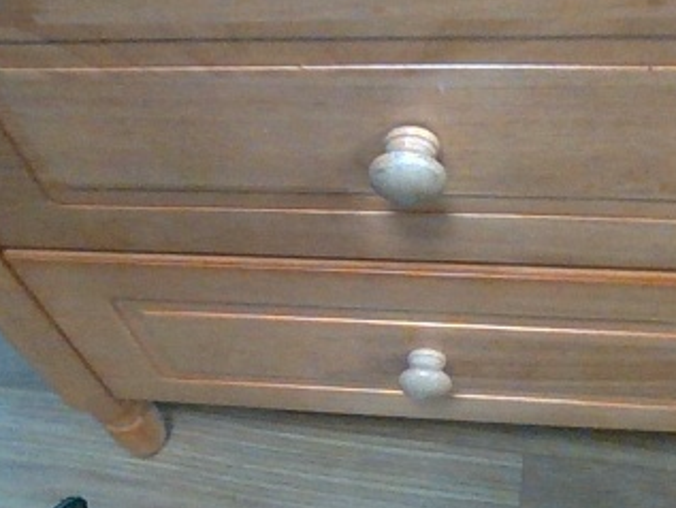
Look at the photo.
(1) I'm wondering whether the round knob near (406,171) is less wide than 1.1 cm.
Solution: Nope
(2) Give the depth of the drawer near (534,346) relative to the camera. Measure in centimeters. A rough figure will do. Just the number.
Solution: 39
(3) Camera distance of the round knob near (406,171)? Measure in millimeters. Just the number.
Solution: 267
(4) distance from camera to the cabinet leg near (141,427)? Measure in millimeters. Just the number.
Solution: 556
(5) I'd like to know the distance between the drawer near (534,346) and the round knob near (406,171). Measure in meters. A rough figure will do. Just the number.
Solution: 0.15
